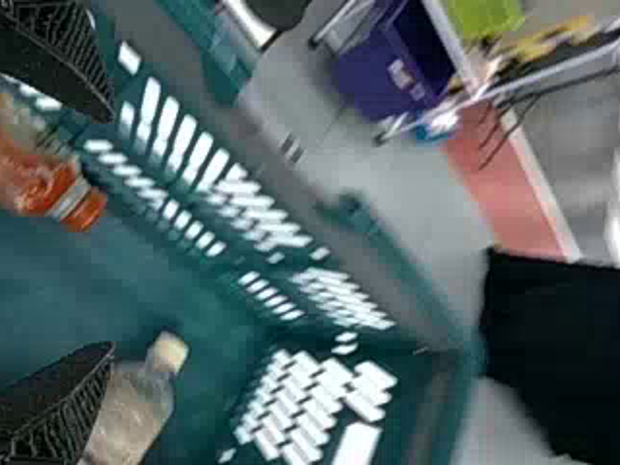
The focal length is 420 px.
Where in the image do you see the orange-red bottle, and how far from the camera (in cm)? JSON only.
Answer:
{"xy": [10, 165], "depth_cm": 27.5}

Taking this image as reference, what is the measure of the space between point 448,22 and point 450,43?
2.93 inches

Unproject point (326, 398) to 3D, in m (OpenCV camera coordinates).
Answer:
(0.014, 0.148, 0.376)

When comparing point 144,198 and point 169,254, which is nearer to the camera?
point 144,198

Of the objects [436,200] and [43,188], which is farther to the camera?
[436,200]

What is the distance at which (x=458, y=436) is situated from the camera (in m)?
0.293

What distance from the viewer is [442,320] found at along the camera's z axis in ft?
0.981

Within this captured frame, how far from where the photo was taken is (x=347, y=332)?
40.0 centimetres

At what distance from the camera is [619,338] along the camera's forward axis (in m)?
1.926

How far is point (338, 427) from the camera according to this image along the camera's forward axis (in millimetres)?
346

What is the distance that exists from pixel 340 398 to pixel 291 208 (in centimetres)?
19.6

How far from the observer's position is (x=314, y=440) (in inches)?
13.85

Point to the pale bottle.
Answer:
[134, 411]

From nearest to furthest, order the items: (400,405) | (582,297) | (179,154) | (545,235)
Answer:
(179,154) → (400,405) → (582,297) → (545,235)

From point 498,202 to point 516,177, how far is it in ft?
1.185

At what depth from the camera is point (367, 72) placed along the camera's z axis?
5.331 ft

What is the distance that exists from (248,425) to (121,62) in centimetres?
34.5

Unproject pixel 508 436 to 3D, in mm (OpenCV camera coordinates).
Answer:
(1181, 1223, 2565)

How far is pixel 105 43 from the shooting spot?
21.1 centimetres
